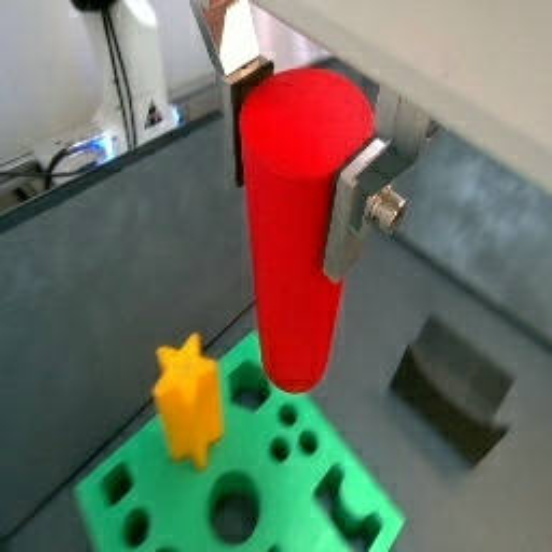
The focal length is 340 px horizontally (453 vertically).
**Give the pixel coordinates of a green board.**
<119, 501>

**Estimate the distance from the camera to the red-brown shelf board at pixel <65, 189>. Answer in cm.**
Not visible.

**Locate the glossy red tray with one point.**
Can't see any glossy red tray.

